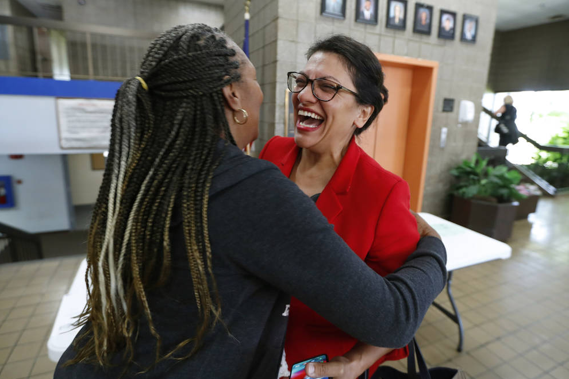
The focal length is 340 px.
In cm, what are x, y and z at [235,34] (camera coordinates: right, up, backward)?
(-72, 227, -489)

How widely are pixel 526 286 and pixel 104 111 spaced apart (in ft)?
16.4

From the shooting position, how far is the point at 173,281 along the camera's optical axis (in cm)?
67

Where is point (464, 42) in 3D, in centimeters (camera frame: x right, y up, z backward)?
(236, 194, -438)

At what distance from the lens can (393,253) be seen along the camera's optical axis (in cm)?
98

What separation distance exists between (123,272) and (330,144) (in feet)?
2.82

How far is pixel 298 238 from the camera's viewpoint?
58cm

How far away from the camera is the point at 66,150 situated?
4001 millimetres

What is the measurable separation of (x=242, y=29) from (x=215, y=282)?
14.9ft

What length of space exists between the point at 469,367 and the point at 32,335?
3.21 meters

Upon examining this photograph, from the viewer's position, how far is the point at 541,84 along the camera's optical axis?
9560 mm

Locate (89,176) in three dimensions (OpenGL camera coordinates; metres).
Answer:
(-4.69, 0.33, -8.12)

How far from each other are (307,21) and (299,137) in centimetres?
261

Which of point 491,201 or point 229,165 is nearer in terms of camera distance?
point 229,165

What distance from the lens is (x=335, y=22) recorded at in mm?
3535

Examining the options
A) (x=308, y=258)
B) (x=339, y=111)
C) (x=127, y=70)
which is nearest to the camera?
(x=308, y=258)

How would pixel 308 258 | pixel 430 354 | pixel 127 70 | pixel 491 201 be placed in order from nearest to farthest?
pixel 308 258 → pixel 430 354 → pixel 491 201 → pixel 127 70

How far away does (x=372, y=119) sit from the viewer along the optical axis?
1.33m

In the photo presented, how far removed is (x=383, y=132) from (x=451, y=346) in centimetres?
267

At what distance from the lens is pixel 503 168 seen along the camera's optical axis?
14.7ft

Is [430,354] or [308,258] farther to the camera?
[430,354]

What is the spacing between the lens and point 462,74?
14.7ft
